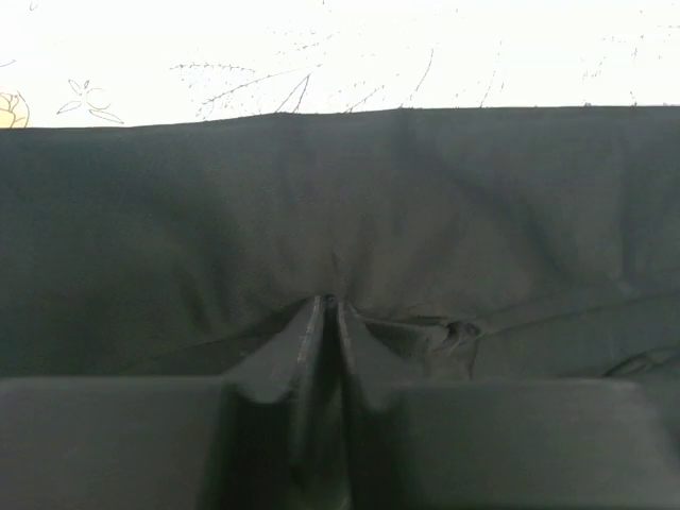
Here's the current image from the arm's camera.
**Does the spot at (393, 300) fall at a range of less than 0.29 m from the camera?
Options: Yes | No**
Yes

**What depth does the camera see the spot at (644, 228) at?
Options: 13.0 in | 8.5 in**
8.5 in

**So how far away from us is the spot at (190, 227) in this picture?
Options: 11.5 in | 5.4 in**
5.4 in

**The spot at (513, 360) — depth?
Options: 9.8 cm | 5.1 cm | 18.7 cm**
18.7 cm

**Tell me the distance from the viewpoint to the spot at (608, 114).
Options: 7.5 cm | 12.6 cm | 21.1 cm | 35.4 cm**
21.1 cm

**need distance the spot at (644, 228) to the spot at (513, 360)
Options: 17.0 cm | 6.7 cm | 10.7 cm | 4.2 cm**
10.7 cm

